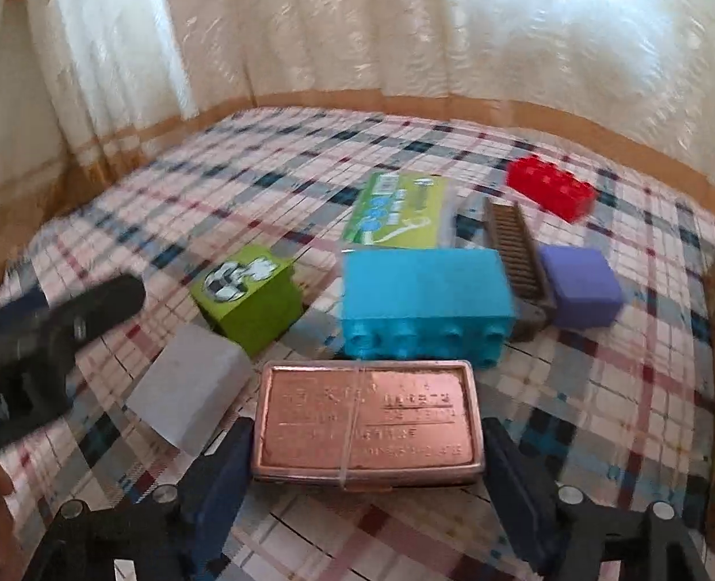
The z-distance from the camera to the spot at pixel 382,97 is 37.0 centimetres.
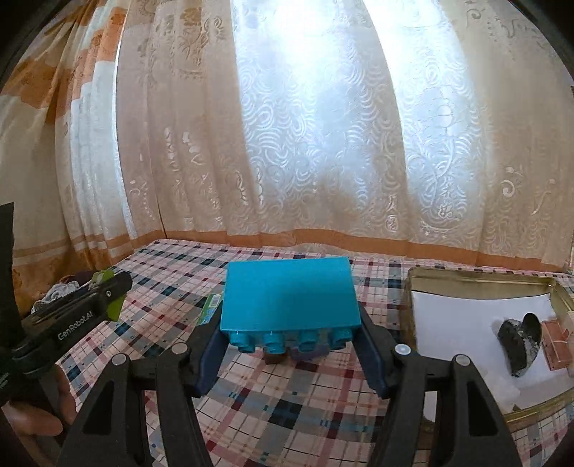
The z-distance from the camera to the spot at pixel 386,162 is 29.2 centimetres.
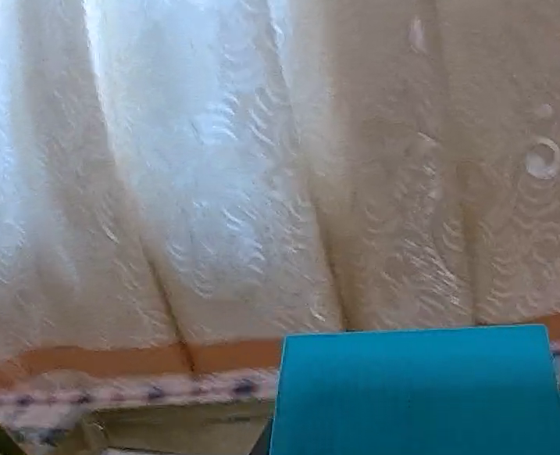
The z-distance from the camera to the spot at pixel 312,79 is 33.7 centimetres.
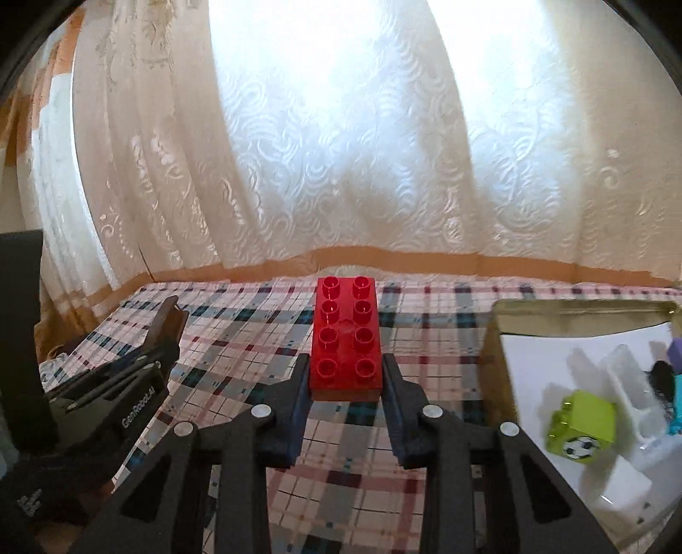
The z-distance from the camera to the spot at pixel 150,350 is 14.1 centimetres.
